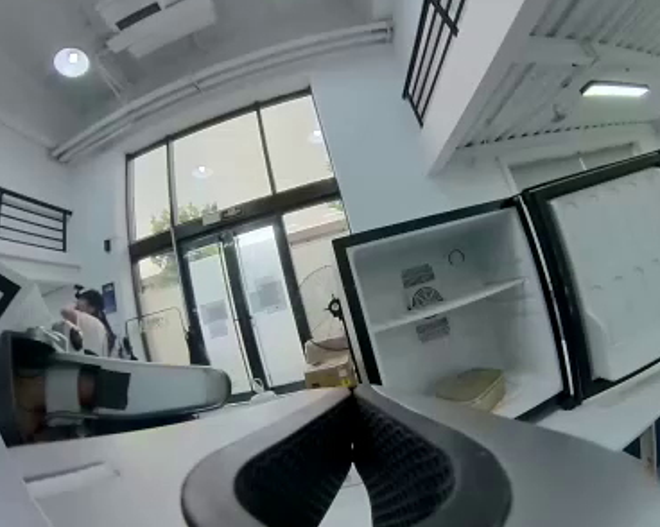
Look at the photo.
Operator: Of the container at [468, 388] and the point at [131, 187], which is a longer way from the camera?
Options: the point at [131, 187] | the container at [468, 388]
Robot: the point at [131, 187]
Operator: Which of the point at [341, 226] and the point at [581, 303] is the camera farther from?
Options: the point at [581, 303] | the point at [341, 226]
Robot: the point at [341, 226]
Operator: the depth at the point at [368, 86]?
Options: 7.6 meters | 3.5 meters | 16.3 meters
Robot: 3.5 meters
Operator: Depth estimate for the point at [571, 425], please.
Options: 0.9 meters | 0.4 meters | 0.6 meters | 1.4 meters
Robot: 0.4 meters
